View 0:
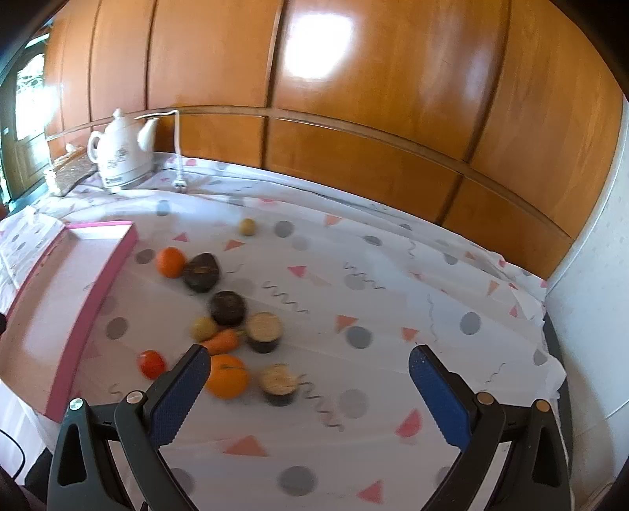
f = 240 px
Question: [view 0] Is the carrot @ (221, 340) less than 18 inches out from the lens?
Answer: Yep

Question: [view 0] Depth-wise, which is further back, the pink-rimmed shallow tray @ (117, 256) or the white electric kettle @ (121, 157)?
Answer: Depth comparison of the pink-rimmed shallow tray @ (117, 256) and the white electric kettle @ (121, 157): the farther is the white electric kettle.

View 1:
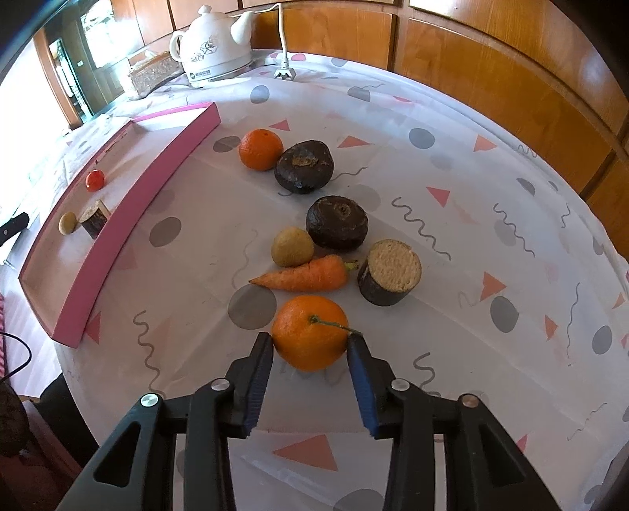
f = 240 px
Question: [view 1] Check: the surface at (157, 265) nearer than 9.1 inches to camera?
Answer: Yep

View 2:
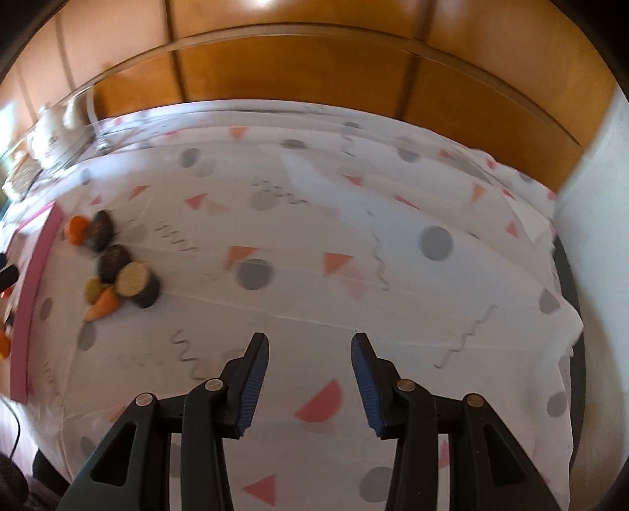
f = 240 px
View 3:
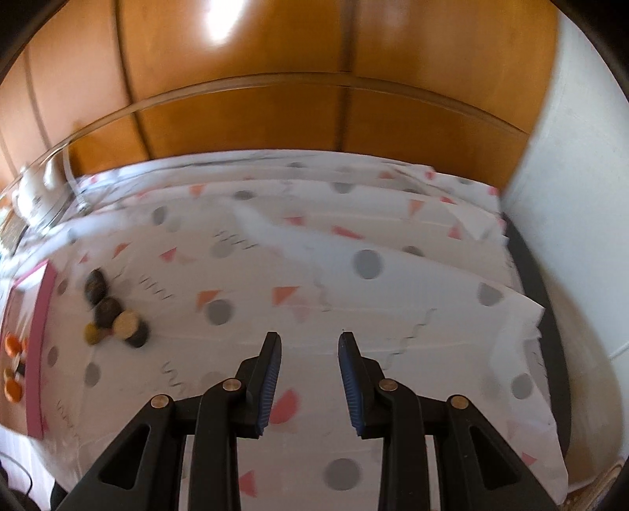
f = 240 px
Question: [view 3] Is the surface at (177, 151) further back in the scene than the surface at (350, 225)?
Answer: Yep

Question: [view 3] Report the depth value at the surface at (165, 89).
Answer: The surface at (165, 89) sits 10.6 inches from the camera.

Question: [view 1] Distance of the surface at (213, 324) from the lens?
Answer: The distance from the camera to the surface at (213, 324) is 5.6 inches.

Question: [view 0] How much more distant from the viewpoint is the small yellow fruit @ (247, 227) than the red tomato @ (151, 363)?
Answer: Depth-wise, the small yellow fruit @ (247, 227) exceeds the red tomato @ (151, 363) by 6.9 inches.

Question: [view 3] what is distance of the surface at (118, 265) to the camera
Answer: The distance from the camera to the surface at (118, 265) is 10.6 inches.

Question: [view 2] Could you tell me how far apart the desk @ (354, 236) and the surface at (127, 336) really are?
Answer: In the real scene, the desk @ (354, 236) and the surface at (127, 336) are separated by 9.0 inches, point to point.

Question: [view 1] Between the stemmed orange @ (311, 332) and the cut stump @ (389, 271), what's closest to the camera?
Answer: For the stemmed orange @ (311, 332) versus the cut stump @ (389, 271), closer to the camera is the stemmed orange.

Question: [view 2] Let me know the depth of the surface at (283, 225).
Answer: The depth of the surface at (283, 225) is 8.9 inches.

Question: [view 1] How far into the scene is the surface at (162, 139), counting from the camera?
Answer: The surface at (162, 139) has a depth from the camera of 9.6 inches.

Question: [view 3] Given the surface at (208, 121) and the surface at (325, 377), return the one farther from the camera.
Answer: Ranking the surface at (208, 121) and the surface at (325, 377) by depth, the farther comes out as the surface at (208, 121).

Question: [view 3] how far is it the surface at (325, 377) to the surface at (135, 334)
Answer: Going straight from the surface at (325, 377) to the surface at (135, 334) covers 7.7 inches.

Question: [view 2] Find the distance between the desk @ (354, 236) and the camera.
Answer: Relative to the camera, the desk @ (354, 236) sits at a depth of 8.7 inches.

